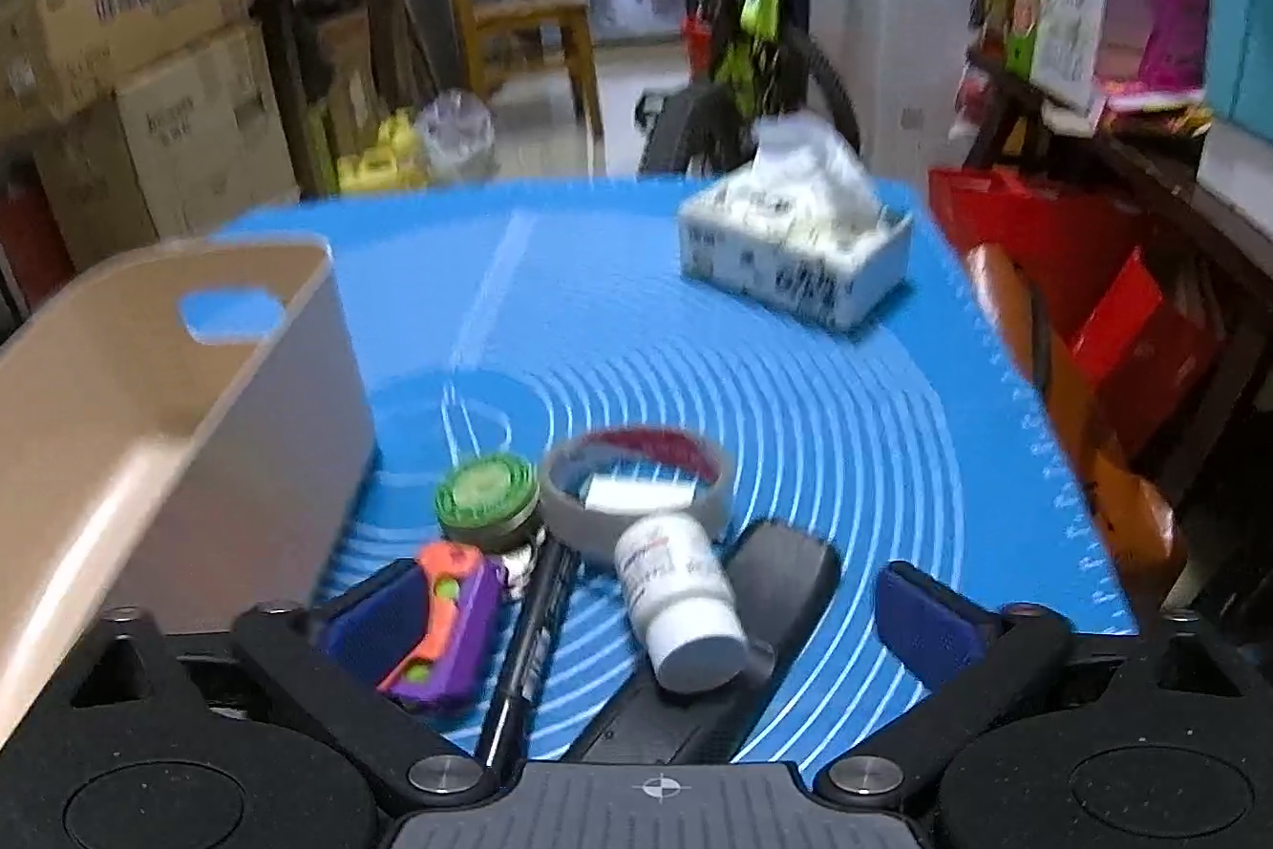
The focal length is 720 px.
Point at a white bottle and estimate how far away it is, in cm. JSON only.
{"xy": [680, 593], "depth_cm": 23.8}
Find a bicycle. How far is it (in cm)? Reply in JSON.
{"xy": [751, 46], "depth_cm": 95.6}
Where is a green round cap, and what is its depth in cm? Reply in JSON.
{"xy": [484, 491], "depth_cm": 31.2}
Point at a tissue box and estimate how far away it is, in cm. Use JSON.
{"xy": [797, 253], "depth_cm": 41.7}
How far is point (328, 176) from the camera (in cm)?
134.9
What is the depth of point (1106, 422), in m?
0.692
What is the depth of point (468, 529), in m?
0.297
